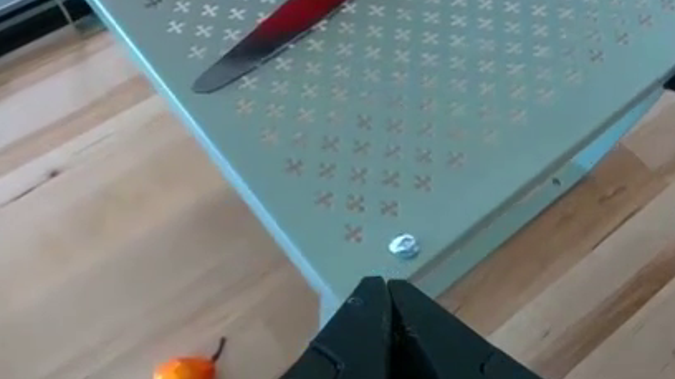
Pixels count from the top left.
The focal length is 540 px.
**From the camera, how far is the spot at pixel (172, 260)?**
Looks like 0.331 m.

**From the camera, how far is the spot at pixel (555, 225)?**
Looks like 0.354 m.

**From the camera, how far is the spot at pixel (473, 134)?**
Looks like 0.200 m.

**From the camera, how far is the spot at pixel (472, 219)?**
Looks like 0.186 m.

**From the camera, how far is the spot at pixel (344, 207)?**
Looks like 0.183 m.

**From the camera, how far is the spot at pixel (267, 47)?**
Looks like 0.210 m.

